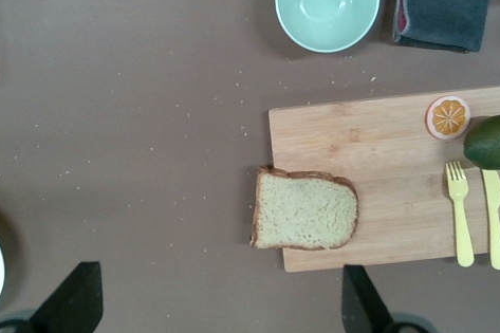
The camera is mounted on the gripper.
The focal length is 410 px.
the bread slice near (306, 208) left or right of hand ... Right
sensor-to-bread slice near (306, 208) distance ... 55 centimetres
